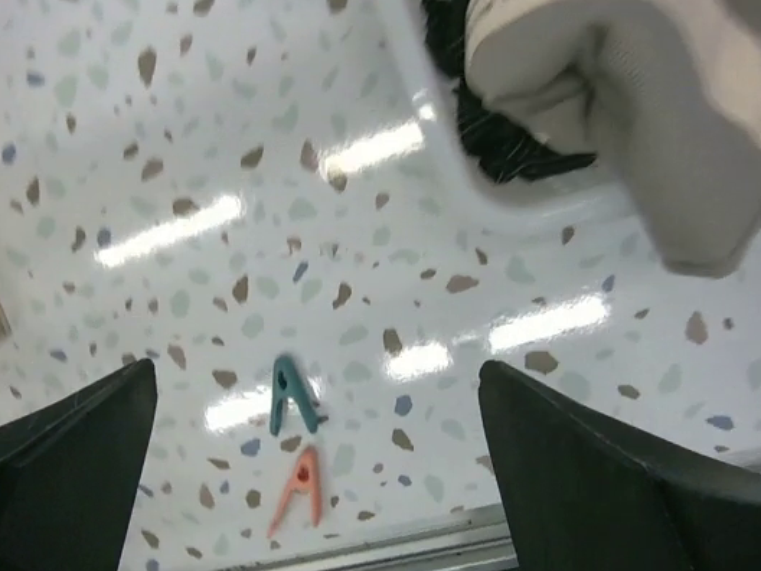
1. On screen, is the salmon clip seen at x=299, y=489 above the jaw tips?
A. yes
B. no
B
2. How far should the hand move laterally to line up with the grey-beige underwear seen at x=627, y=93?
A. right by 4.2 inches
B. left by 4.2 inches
A
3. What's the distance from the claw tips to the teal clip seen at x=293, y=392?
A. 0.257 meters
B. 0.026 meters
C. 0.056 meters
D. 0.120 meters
A
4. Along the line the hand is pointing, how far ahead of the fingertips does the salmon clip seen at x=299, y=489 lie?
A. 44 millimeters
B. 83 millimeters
B
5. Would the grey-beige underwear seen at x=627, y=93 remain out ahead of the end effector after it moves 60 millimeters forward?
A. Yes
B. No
A
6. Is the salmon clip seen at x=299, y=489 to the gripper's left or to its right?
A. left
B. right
A
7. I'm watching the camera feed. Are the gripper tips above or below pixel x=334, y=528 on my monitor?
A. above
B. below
A
